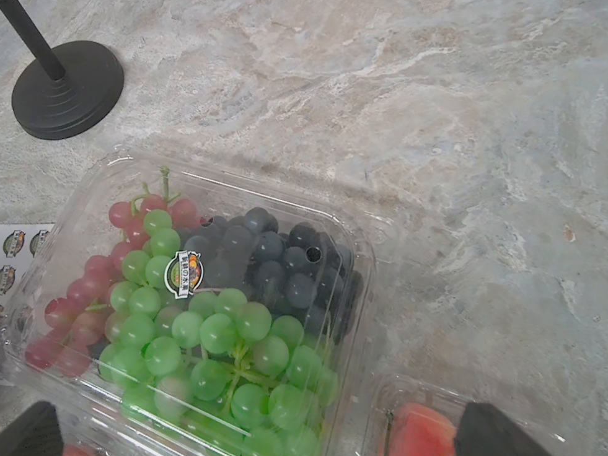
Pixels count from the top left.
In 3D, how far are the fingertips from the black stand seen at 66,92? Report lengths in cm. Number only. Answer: 39.5
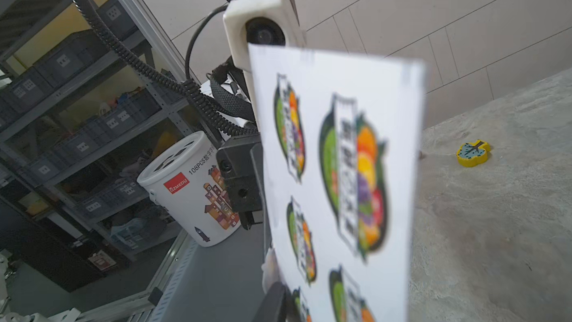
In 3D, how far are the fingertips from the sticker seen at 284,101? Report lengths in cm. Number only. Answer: 6.5
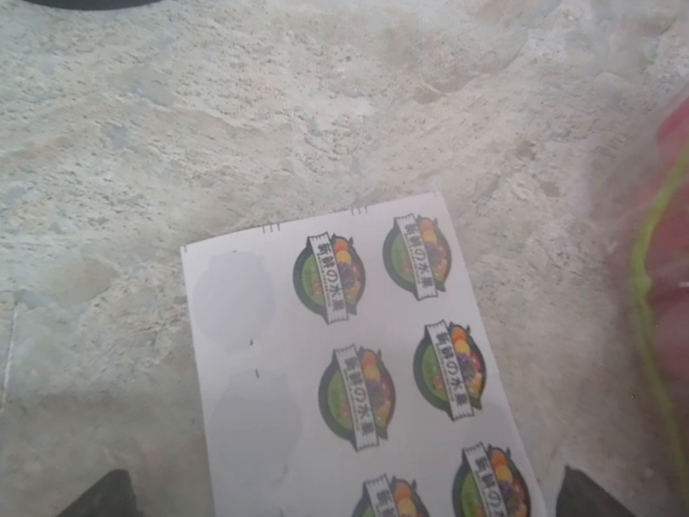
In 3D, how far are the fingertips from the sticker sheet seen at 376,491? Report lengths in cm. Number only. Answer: 1.0
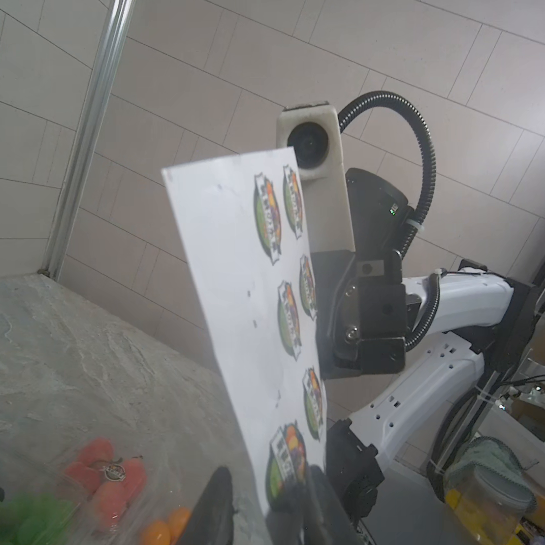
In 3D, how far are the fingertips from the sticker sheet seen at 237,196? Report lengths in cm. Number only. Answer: 7.1
